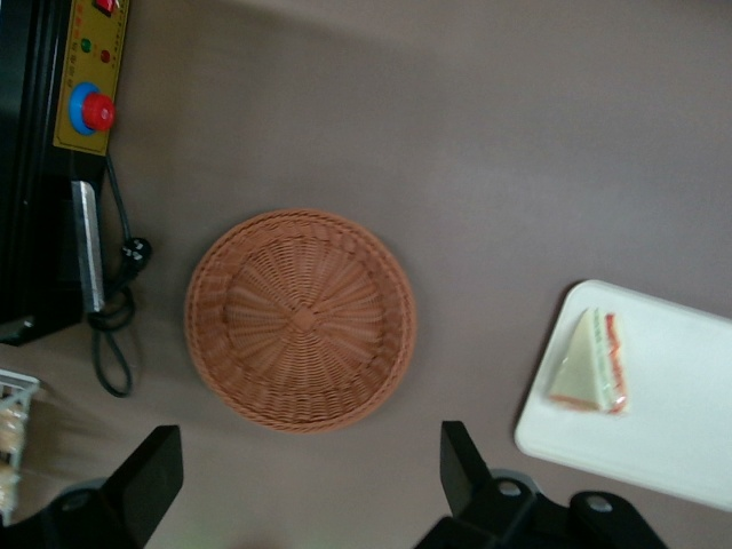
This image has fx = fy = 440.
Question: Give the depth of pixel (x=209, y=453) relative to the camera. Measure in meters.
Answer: 0.653

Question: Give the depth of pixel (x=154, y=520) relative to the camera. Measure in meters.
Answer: 0.123

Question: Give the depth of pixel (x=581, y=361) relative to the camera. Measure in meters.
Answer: 0.619

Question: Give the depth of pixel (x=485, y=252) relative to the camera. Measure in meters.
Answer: 0.600

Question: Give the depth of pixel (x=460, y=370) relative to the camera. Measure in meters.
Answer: 0.627

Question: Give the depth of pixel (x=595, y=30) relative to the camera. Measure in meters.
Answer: 0.555

